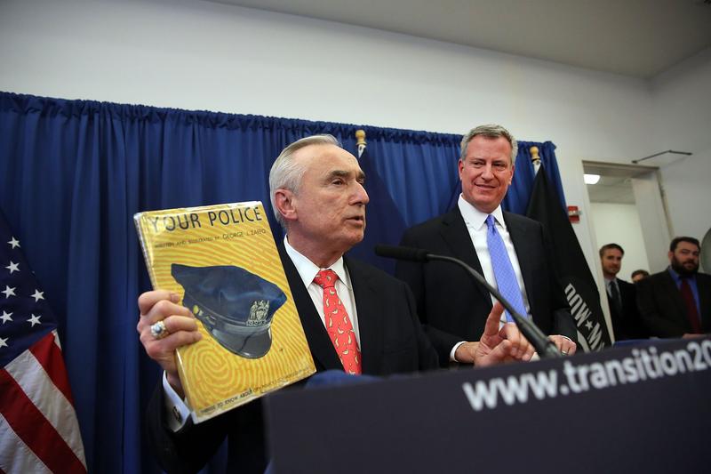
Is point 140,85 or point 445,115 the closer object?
point 140,85

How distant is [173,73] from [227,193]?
0.87 meters

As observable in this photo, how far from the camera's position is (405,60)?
3.57 m

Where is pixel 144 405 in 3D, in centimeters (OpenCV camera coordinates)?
(-106, 85, 228)

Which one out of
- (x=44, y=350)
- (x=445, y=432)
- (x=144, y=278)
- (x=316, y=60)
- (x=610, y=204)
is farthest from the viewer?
(x=610, y=204)

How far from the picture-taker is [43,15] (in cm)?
262

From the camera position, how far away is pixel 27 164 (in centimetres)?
228

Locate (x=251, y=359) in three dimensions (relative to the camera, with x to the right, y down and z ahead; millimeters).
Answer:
(-210, 246, 909)

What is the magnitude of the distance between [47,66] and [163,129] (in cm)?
71

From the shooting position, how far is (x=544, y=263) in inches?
88.7

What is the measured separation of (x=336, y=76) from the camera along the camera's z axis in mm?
3301

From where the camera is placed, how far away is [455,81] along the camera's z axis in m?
3.72

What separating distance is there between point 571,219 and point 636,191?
57.1 inches

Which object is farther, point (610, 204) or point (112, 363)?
point (610, 204)

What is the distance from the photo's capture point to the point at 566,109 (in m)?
4.14

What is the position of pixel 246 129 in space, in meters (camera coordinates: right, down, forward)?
(-0.68, -0.67, 2.82)

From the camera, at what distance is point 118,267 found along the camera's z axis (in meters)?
2.32

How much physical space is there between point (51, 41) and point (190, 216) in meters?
2.40

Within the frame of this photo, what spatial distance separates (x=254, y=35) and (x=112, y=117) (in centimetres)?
114

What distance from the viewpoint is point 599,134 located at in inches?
167

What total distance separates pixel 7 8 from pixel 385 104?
237 centimetres

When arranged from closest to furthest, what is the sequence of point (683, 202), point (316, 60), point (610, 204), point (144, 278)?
1. point (144, 278)
2. point (316, 60)
3. point (683, 202)
4. point (610, 204)

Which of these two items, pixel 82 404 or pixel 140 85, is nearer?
pixel 82 404
